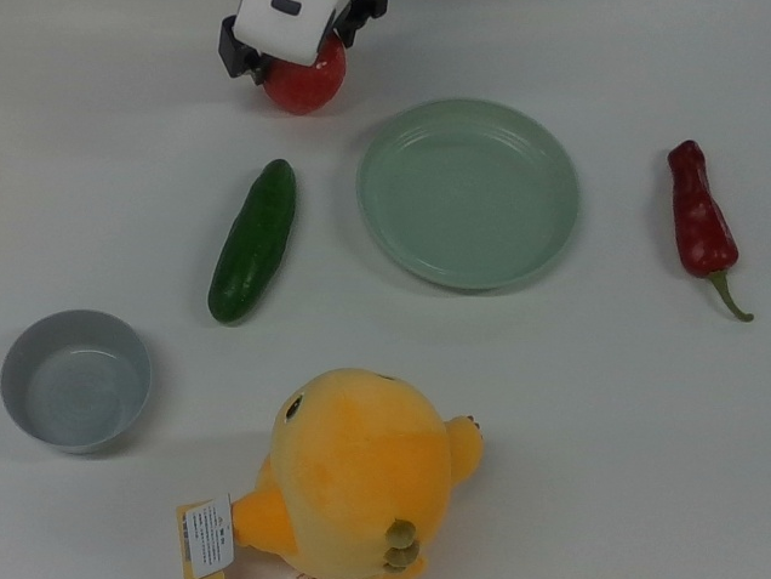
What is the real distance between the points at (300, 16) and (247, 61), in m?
0.158
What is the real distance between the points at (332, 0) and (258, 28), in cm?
5.7
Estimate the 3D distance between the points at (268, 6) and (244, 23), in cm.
2.1
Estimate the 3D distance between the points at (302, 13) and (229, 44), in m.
0.138
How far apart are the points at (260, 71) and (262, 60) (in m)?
0.023
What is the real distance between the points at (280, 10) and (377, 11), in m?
0.186
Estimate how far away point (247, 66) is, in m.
0.943
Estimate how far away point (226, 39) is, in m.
0.902
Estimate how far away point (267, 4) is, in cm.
78.0
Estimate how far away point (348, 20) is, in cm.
92.0
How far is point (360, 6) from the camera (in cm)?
94.4
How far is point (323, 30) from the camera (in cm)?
78.3
